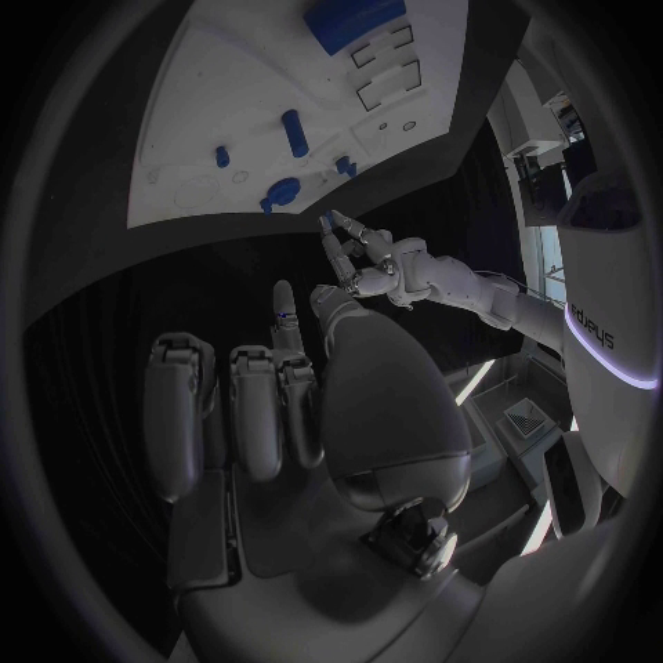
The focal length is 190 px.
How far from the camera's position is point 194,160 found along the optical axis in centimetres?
12.6

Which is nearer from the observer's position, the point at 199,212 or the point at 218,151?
the point at 218,151

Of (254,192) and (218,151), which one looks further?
(254,192)

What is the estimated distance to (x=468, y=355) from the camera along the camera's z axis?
1.278m

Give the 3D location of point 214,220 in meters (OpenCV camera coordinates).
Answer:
(-0.205, -0.156, 0.279)

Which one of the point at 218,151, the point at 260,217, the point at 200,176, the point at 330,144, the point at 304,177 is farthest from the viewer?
the point at 260,217

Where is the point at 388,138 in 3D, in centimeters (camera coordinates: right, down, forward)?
(10.0, -25.2, 24.0)

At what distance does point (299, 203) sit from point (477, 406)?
2871mm

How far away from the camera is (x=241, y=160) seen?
0.171m

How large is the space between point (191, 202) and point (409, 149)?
0.404m

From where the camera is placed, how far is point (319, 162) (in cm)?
25.5

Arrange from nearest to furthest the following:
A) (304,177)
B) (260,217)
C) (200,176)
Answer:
(200,176)
(304,177)
(260,217)

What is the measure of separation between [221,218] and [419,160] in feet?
1.527

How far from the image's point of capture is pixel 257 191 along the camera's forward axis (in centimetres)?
26.2

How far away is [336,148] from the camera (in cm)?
23.3

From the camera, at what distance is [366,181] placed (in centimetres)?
41.5

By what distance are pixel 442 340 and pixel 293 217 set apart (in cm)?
127.6

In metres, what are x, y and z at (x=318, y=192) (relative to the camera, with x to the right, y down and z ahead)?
(-0.023, -0.244, 0.378)

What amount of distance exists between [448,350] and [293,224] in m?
1.349

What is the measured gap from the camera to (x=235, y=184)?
0.706ft

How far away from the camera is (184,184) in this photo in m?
0.156

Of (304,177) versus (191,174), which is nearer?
(191,174)

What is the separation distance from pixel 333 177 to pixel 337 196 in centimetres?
12.2
